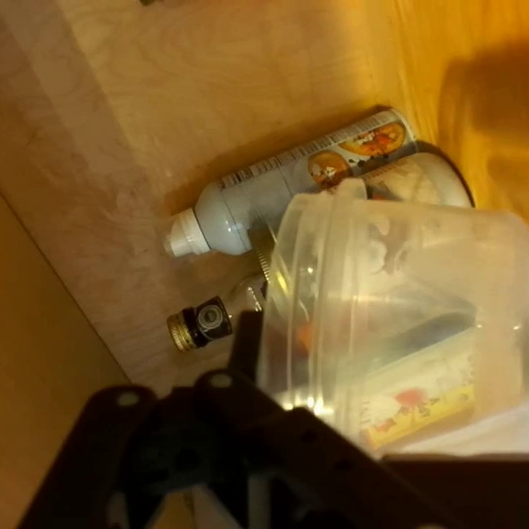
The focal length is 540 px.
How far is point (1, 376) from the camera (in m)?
0.288
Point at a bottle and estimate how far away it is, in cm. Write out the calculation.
Pixel: (243, 203)
Edges: (169, 253), (401, 116)
Apparent size = √((401 - 169)² + (253 - 116)²) = 269 px
Actual size ≈ 19.3 cm
Depth = focal length × actual size / apparent size = 540 × 19.3 / 269 = 38.7 cm
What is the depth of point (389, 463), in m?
0.095
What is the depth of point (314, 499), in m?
0.080
